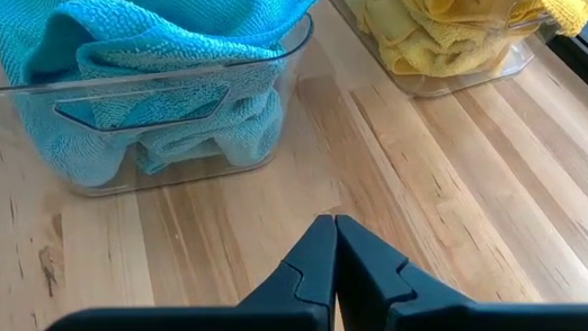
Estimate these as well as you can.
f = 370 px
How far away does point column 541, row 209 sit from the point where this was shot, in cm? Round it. approx. 26 cm
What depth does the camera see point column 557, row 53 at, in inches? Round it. approx. 14 in
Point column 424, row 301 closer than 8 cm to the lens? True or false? true
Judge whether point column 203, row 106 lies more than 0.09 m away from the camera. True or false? true
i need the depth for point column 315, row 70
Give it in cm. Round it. approx. 32 cm
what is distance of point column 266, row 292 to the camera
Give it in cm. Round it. approx. 6 cm
